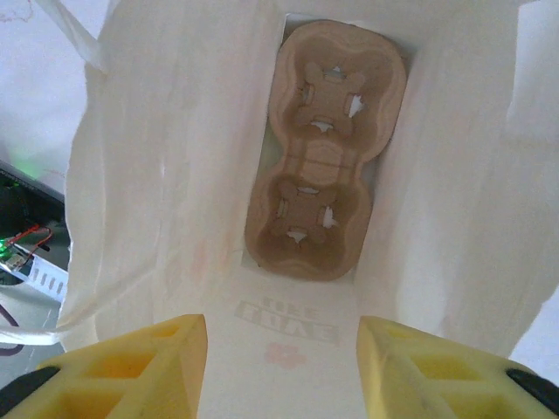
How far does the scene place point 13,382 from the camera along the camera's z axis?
0.195ft

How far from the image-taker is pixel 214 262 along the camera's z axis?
0.245 m

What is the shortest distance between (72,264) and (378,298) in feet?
0.659

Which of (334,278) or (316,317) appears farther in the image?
(334,278)

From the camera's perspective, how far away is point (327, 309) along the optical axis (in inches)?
10.73

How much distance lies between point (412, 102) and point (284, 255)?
0.166 meters

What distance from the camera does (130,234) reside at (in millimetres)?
124

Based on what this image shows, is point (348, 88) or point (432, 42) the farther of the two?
point (348, 88)

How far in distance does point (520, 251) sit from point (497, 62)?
8.1cm

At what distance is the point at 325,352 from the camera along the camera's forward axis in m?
0.218

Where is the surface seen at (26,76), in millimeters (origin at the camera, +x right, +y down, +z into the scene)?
(-261, -138, 353)

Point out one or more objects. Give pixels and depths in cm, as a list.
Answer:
- brown pulp carrier (324, 148): 28.7 cm

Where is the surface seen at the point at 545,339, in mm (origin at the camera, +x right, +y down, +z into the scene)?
(277, 134, 351)

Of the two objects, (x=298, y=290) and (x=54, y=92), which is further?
(x=54, y=92)

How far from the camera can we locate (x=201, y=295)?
0.742 ft

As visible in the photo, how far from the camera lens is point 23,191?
37.2 centimetres

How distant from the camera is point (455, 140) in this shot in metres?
0.162
